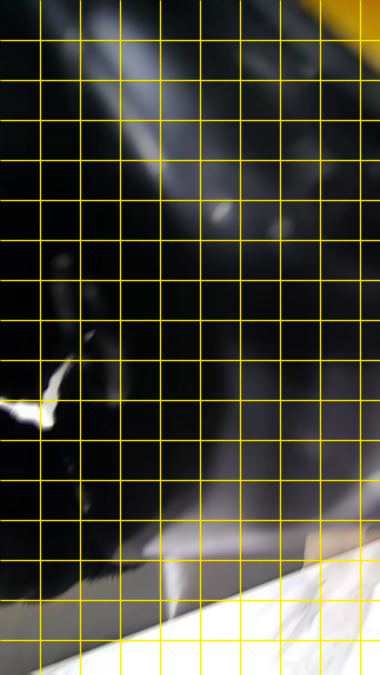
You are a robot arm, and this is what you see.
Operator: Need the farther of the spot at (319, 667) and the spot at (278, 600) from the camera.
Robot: The spot at (278, 600) lies farther out.
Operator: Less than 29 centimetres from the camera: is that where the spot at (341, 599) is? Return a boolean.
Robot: False
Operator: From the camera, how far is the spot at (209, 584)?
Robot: That's 52.0 centimetres.
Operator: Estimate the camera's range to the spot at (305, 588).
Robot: About 50.5 centimetres from the camera.
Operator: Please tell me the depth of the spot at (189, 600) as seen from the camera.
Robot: 50.2 centimetres, roughly.
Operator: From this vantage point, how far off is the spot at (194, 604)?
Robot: Roughly 50.4 centimetres from the viewpoint.
